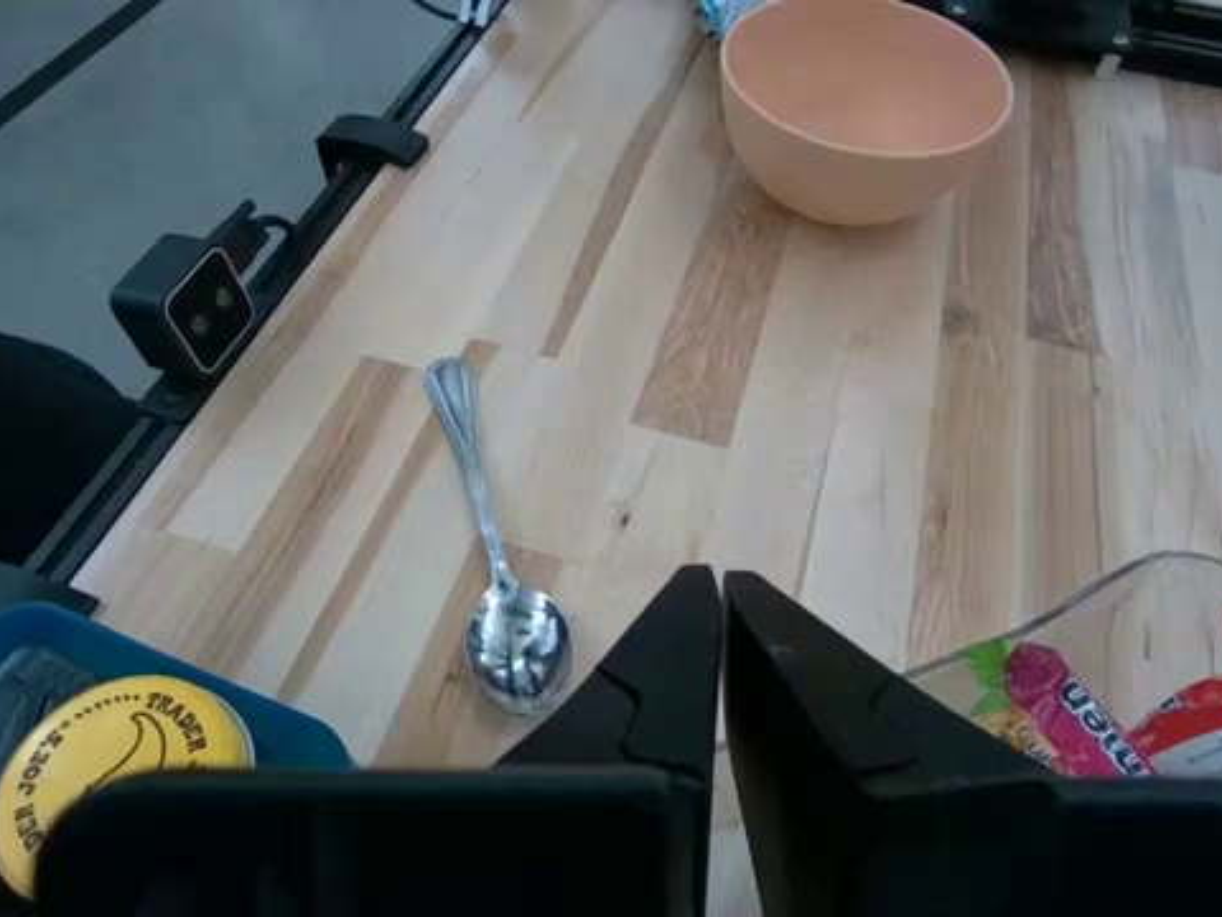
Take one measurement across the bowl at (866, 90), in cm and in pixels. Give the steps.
Physical size ≈ 13.8 cm
Opposite edges: (724, 113), (1009, 113)
Apparent size = 1009 − 724 = 285 px
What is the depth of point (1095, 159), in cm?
51.2
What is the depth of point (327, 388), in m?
0.379
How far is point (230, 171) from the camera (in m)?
1.774
